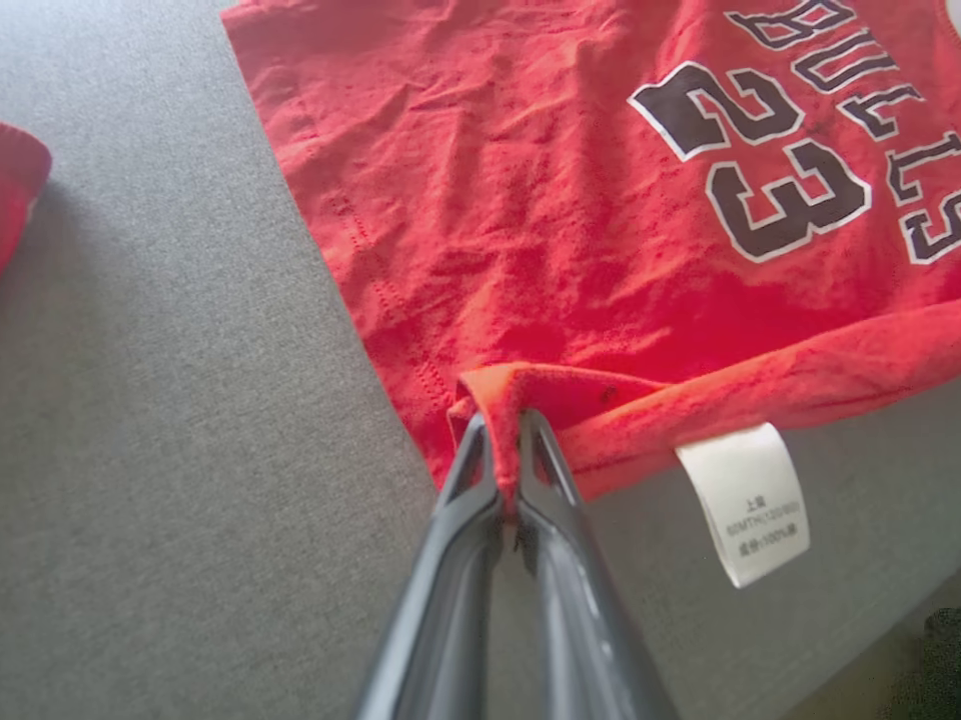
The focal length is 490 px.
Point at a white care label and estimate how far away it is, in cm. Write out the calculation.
Position in the image: (741, 471)
Edges: (725, 435), (779, 566)
Size in the image = sqrt((779 - 725)**2 + (566 - 435)**2) = 142 px
Actual size ~ 3.0 cm
Distance = focal length * actual size / size in the image = 490 * 3.0 / 142 = 10.4 cm
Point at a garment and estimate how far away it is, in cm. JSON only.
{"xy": [696, 218], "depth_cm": 18.3}
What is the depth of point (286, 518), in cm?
14.2
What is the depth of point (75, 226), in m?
0.170
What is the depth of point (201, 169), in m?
0.183
